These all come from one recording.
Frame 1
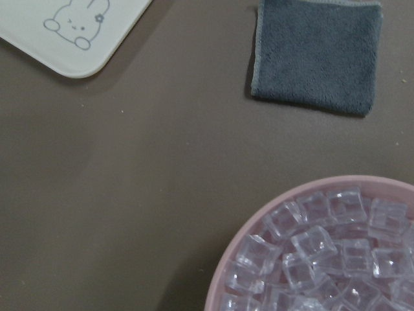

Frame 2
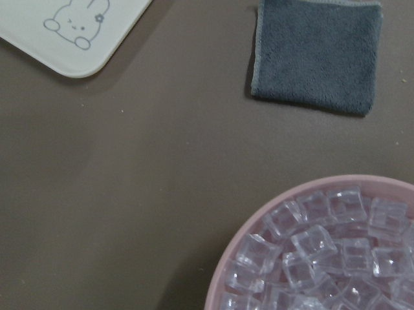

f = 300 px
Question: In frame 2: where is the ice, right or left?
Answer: right

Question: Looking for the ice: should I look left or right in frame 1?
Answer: right

